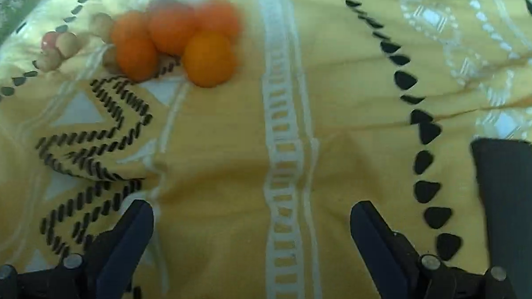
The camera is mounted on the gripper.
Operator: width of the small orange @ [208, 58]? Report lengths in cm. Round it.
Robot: 3 cm
